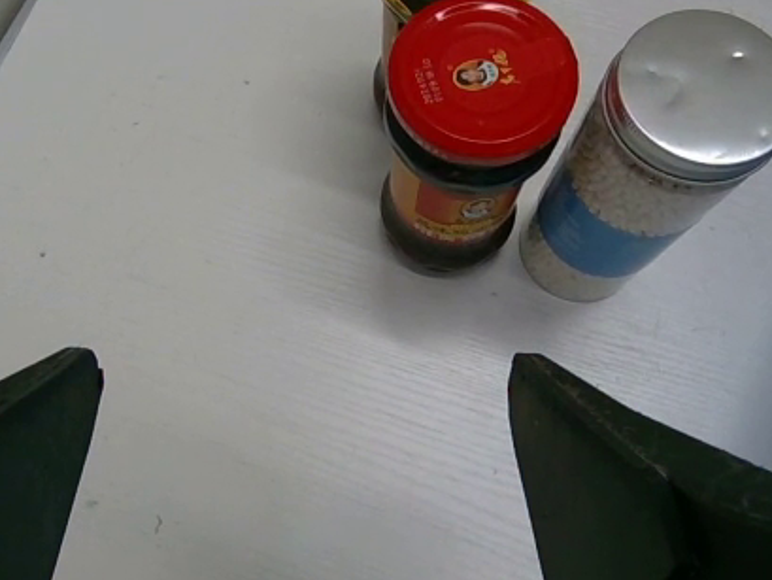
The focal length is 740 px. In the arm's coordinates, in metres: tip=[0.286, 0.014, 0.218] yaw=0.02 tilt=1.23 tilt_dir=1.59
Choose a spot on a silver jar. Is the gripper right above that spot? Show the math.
Silver jar: pixel (699, 102)
Spot straight below the gripper: (320, 471)
Gap right in the picture ≈ 0.121 m
Gap up in the picture ≈ 0.097 m
Picture right, in the arm's axes = (cos(yaw), sin(yaw)) = (cos(0.02), sin(0.02)) = (1.000, 0.020)
Picture up, in the arm's axes = (-sin(yaw), cos(yaw)) = (-0.020, 1.000)
Move = gap right * picture right + gap up * picture up = 0.121 * (1.000, 0.020) + 0.097 * (-0.020, 1.000) = (0.119, 0.099) m
New position = tip + move = (0.286, 0.014) + (0.119, 0.099) = (0.405, 0.113) m
Distance to move = sqrt(0.119^2 + 0.099^2) = 0.155 m
Lined up (within 0.02 m)? 0.155 >= 0.02, so no
